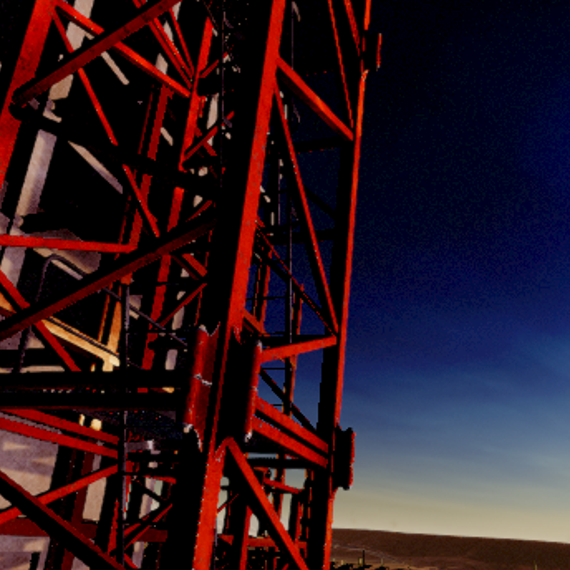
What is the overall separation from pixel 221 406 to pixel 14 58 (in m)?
3.84

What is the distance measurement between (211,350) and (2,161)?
2.88 meters

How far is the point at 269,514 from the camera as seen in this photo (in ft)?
11.4

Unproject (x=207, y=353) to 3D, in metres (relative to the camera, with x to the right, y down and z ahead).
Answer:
(-0.43, 0.40, 2.95)

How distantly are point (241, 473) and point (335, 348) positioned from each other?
233cm

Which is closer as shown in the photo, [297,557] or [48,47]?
[297,557]

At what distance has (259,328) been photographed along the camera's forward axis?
2085cm

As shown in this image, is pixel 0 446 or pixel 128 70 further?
pixel 128 70

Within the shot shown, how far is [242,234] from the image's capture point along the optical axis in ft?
11.0

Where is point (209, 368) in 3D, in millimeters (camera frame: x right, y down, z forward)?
(-419, 485, 2935)

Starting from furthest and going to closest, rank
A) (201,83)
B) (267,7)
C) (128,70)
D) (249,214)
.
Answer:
1. (128,70)
2. (201,83)
3. (267,7)
4. (249,214)

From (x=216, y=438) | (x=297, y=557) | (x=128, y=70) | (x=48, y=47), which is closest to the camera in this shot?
(x=216, y=438)

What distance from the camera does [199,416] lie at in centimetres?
279

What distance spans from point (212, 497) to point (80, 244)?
3.52 metres

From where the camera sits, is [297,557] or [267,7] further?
[267,7]

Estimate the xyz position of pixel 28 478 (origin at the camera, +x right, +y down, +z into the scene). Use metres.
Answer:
(-9.69, 7.40, 19.57)

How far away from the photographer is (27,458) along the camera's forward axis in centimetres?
1966

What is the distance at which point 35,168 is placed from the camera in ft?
54.6

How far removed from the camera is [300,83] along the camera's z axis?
479 centimetres

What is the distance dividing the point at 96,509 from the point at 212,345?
2320cm

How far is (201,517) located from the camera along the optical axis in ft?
8.48

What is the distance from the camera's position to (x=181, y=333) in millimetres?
22275

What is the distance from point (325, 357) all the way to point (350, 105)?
3.15 meters
